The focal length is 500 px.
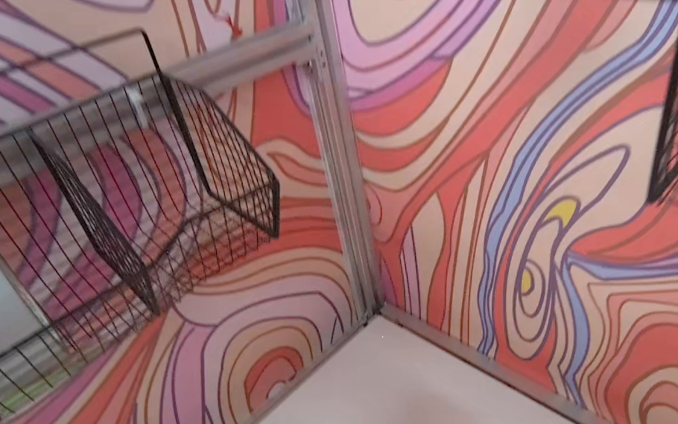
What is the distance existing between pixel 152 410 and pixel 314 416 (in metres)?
0.188

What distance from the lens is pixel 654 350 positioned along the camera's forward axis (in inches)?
18.08

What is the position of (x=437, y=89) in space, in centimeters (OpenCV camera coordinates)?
(10.9, -12.0, 55.2)

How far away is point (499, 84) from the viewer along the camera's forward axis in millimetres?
490

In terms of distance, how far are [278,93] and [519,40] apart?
0.938 ft

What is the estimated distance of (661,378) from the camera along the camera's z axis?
0.463 metres

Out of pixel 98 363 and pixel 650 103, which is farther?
pixel 98 363

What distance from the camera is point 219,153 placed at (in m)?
0.559

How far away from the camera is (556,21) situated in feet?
1.394

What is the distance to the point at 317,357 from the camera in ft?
2.536

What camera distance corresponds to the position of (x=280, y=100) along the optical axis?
63.0cm

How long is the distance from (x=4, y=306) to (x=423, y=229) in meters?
0.447

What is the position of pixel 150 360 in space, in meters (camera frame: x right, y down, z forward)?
(-0.209, 0.162, 0.598)

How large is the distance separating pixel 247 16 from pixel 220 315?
0.321 m

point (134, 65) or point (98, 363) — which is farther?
point (98, 363)

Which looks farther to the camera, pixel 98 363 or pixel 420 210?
pixel 420 210

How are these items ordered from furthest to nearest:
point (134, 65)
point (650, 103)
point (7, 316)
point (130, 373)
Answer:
1. point (130, 373)
2. point (134, 65)
3. point (650, 103)
4. point (7, 316)

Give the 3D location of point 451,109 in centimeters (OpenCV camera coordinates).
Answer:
(12.3, -10.1, 54.8)

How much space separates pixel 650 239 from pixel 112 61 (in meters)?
0.505

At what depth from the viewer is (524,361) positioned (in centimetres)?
60.8

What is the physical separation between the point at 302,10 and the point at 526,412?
505mm

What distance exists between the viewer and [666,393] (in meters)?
0.464

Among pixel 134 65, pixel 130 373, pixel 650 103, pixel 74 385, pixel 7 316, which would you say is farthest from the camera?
pixel 130 373
